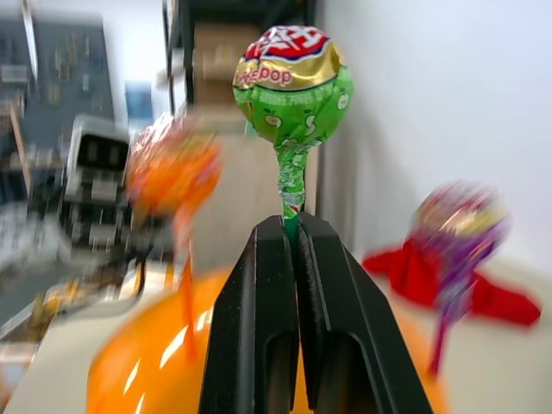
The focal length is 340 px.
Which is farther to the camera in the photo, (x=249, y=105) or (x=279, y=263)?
(x=249, y=105)

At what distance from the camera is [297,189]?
97 millimetres

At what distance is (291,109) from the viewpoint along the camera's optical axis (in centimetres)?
9.3

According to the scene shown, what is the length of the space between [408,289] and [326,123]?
0.471 meters

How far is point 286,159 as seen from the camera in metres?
0.099

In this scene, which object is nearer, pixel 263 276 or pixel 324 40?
pixel 263 276

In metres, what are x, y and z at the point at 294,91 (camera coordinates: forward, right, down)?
(0.092, 0.006, -0.031)

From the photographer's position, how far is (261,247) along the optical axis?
0.245 feet

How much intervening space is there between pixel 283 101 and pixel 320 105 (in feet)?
0.034

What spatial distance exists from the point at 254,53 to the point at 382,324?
0.084 metres

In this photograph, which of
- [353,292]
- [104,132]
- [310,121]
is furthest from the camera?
[104,132]

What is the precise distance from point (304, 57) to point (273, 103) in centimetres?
1.7

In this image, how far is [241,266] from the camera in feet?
0.235

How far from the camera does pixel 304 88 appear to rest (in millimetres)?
92

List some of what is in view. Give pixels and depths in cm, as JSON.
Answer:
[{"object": "green-wrapped lollipop", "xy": [293, 82], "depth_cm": 9.2}]

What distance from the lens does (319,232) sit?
0.083m

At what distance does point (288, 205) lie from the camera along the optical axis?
94 mm

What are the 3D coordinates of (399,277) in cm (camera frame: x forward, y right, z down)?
(52.0, 19.7, 10.9)
